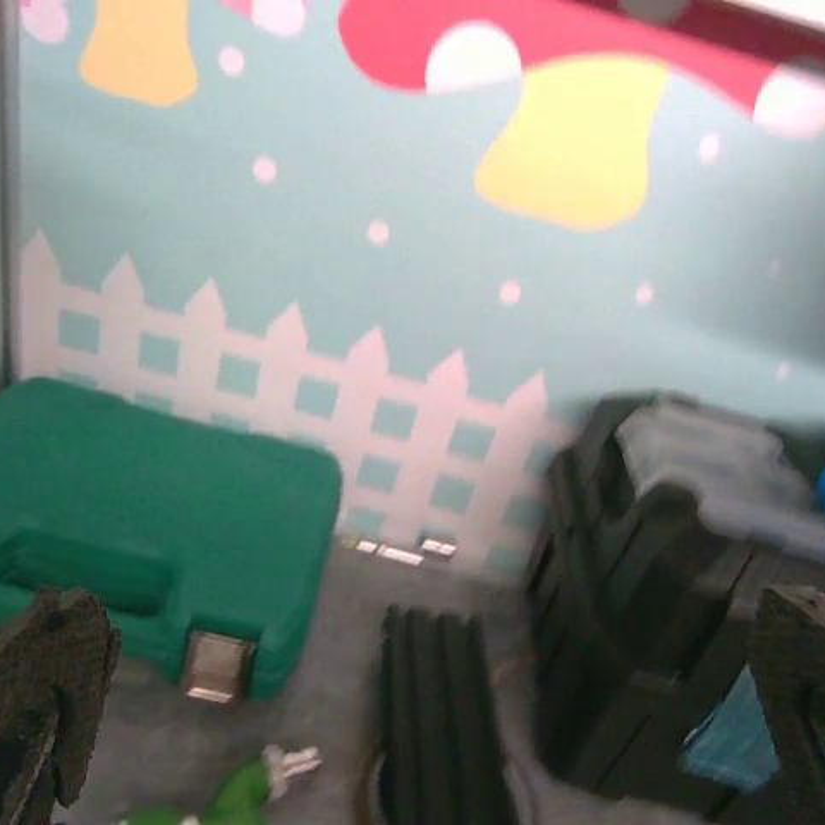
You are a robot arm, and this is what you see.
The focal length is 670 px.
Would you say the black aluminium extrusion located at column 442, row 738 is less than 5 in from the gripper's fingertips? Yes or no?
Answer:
No
